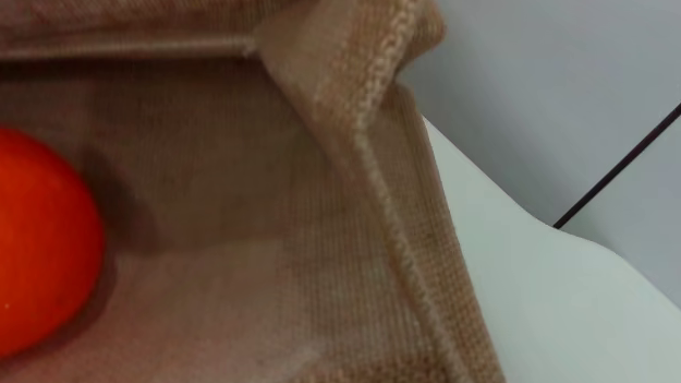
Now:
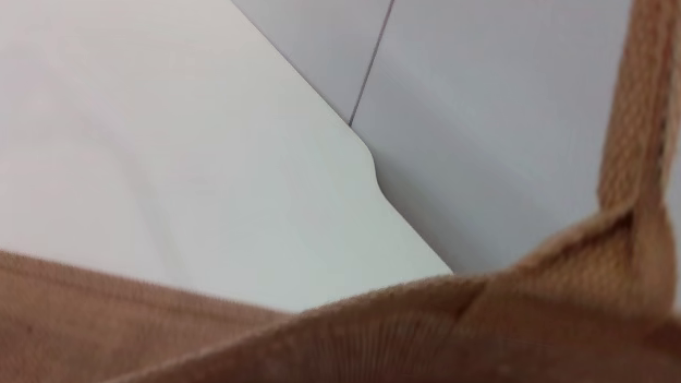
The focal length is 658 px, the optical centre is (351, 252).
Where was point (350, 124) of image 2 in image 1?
out of view
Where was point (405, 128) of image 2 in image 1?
out of view
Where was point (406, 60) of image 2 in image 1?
out of view
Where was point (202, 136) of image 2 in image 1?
out of view
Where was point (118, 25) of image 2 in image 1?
out of view
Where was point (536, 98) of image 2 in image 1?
out of view
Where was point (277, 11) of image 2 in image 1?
out of view
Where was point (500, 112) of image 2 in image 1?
out of view
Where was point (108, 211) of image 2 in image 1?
out of view
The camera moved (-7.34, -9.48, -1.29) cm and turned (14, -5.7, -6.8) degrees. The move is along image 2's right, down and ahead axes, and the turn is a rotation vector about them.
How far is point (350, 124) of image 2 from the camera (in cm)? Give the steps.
Same point in image 1: out of view, so can't triangulate
Depth ≈ 53.9 cm
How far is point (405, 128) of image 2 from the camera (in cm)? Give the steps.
Same point in image 1: out of view, so can't triangulate
Depth ≈ 48.9 cm
